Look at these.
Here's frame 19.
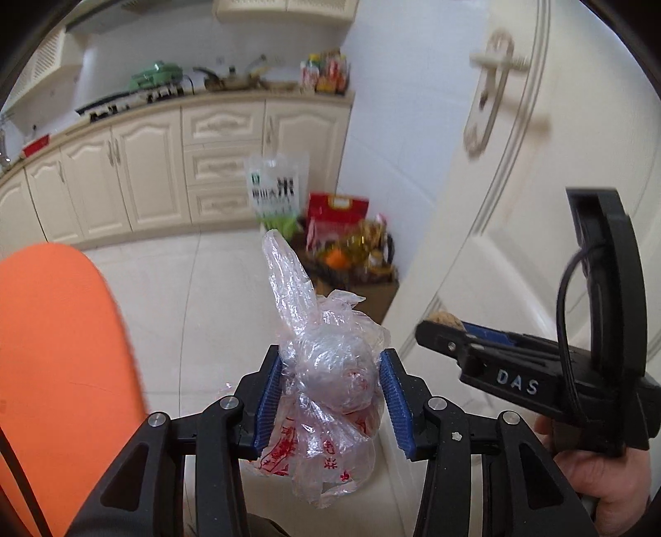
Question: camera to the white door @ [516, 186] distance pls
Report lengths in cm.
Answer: It's 33.4 centimeters away.

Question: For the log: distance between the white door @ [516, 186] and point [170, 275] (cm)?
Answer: Approximately 138.6 centimeters.

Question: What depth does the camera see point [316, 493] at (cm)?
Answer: 10.6 centimeters.

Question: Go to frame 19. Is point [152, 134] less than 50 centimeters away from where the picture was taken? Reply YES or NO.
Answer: NO

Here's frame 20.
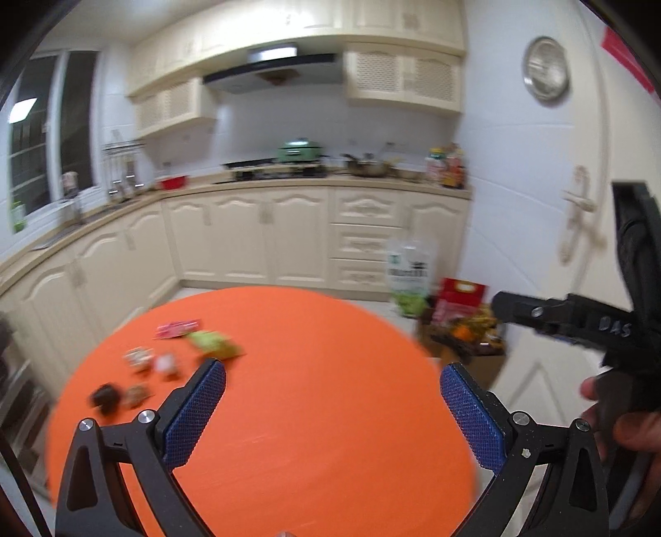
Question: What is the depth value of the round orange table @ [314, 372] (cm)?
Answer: 30.9 centimeters, roughly.

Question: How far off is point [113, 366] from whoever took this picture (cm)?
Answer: Approximately 28.3 centimeters.

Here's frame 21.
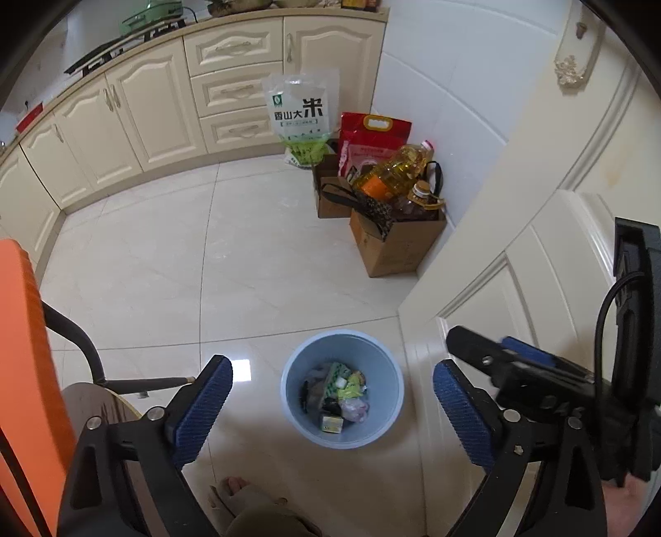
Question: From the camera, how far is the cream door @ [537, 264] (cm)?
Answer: 28.0 centimeters or so.

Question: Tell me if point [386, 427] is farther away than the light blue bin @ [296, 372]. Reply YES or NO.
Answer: NO

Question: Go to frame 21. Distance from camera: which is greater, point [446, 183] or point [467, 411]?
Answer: That would be point [446, 183].

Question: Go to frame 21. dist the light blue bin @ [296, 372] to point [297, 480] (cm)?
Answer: I'd say 38.1 centimeters.

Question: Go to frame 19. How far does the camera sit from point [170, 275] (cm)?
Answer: About 114.4 centimeters.

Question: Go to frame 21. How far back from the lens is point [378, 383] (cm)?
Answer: 62.3 centimeters.

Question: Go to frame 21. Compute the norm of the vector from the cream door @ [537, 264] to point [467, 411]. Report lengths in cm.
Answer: ~31.4 centimeters

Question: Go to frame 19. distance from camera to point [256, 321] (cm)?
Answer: Point [256, 321] sits about 105.8 centimeters away.

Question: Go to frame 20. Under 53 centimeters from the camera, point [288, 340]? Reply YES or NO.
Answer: YES

